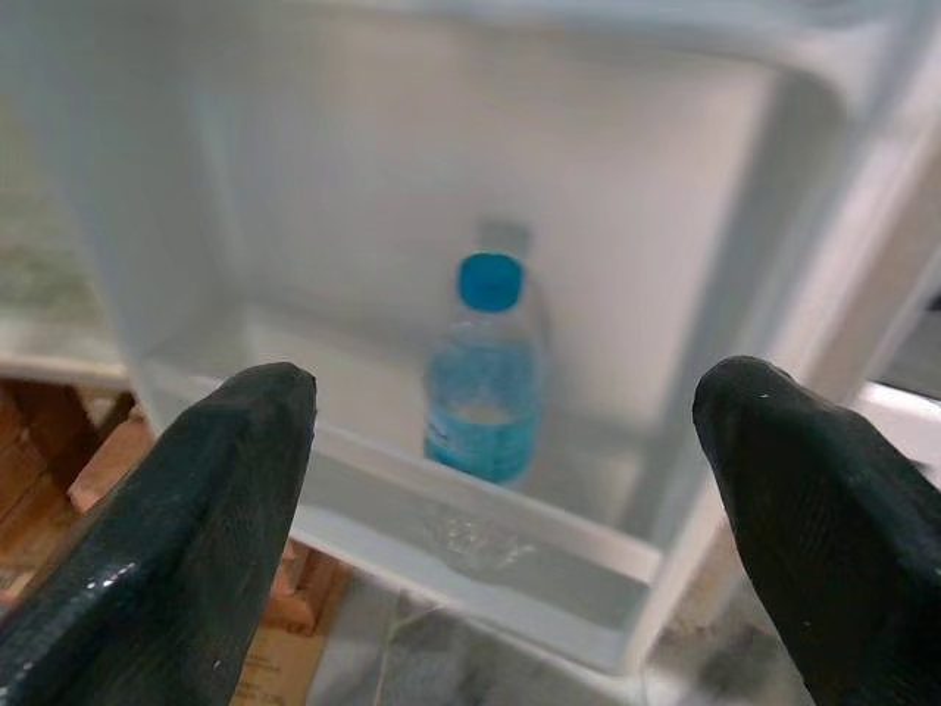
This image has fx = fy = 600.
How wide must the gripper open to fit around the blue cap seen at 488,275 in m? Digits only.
0.028

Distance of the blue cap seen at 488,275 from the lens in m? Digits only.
0.269

